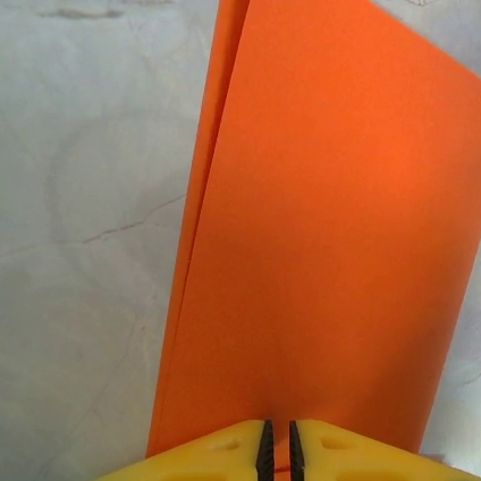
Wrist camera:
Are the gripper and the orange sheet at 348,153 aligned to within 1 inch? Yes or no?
no
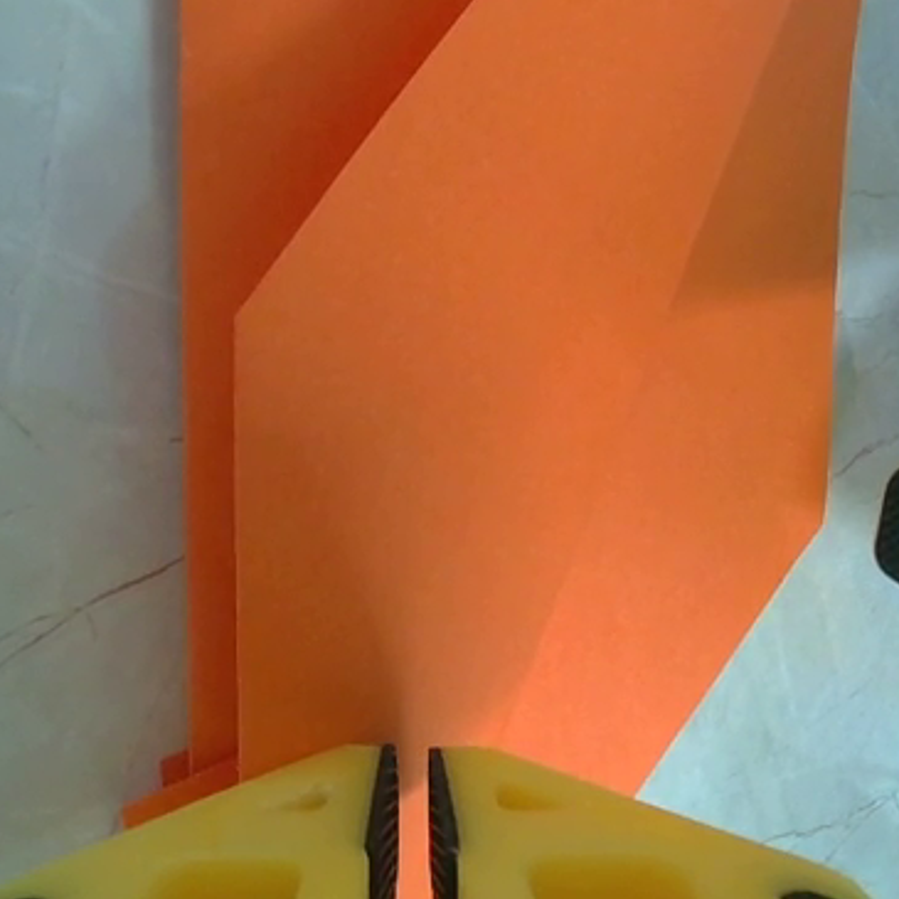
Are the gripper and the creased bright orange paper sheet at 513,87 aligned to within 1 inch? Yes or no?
no
